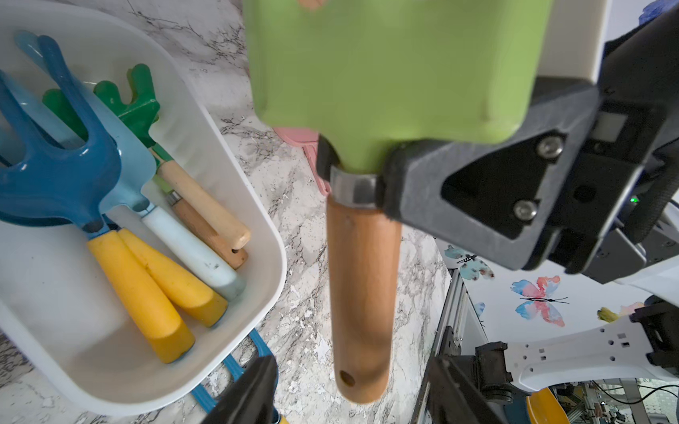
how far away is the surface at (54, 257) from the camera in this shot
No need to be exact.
~196 mm
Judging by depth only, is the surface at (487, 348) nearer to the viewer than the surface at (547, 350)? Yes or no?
no
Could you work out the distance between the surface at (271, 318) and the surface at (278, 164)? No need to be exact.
~192 mm
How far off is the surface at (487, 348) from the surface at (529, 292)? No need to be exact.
~384 mm
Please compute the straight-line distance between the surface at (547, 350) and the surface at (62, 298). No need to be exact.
~584 mm
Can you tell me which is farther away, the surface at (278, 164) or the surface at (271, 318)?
the surface at (278, 164)
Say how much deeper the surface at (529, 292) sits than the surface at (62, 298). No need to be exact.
~572 mm
